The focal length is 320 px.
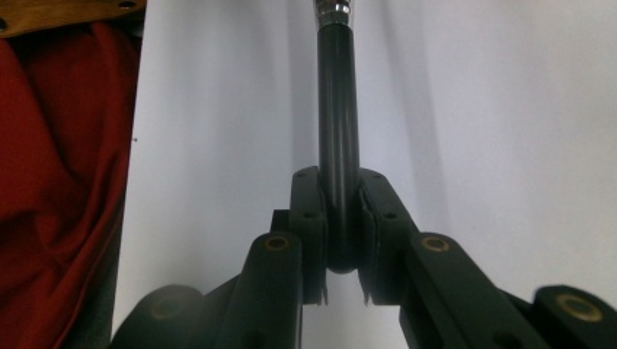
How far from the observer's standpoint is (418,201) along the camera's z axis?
6.13 inches

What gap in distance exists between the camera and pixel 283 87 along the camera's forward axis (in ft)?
0.569

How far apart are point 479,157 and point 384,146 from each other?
46mm

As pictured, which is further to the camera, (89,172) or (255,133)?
(89,172)

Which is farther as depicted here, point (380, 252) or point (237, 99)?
point (237, 99)

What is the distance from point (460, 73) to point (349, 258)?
0.128 metres

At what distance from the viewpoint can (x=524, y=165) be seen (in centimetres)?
15.3

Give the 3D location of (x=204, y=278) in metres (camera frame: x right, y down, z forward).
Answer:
(-0.053, 0.054, 0.161)

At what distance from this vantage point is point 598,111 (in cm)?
15.3

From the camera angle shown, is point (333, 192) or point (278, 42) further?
point (278, 42)

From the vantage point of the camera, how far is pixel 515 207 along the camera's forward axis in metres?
0.150

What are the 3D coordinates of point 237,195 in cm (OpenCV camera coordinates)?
(-3.7, 1.2, 16.6)

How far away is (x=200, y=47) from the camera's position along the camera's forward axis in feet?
0.601

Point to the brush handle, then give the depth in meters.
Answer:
(335, 109), 0.084 meters

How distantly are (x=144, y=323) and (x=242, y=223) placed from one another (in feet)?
0.368

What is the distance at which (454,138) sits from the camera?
0.159 metres

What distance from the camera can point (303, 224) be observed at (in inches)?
2.85

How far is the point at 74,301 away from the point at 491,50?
0.289 m
